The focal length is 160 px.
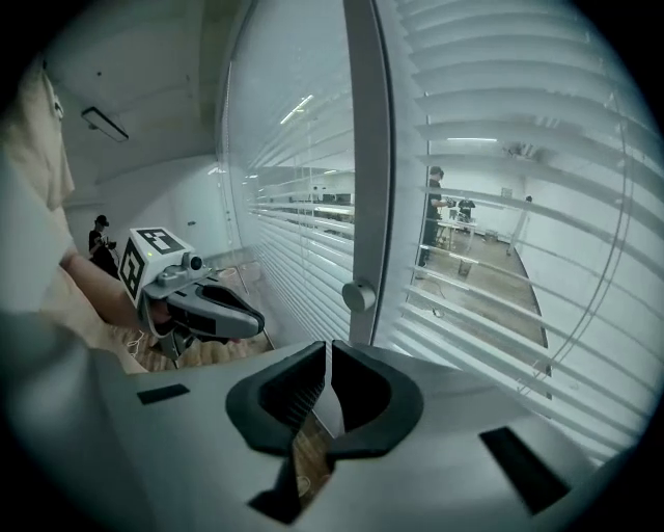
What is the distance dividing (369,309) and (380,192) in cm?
10.6

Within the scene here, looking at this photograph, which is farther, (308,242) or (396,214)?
(308,242)

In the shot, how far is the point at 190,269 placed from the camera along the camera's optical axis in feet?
0.496

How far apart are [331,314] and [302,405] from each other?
0.199 m

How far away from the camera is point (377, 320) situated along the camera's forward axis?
15.3 cm

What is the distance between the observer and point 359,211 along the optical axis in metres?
0.127

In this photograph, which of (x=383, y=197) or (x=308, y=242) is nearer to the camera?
(x=383, y=197)

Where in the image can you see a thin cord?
[610,264]

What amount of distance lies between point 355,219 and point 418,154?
72 mm

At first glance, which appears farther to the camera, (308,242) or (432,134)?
(308,242)

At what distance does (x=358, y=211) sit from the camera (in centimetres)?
12.8

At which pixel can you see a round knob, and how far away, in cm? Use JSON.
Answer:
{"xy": [358, 296], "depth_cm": 14.6}

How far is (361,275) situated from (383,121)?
4.97 inches

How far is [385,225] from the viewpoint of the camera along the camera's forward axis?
0.364ft

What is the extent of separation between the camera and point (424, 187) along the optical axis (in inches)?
3.92

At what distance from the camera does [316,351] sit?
9.3cm

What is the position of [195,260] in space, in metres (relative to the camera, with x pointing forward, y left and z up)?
(0.158, 0.168, 0.005)

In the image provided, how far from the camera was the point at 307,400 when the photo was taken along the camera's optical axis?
0.078m

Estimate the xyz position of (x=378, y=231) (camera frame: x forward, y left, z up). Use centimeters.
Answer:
(11.7, -3.6, 2.6)
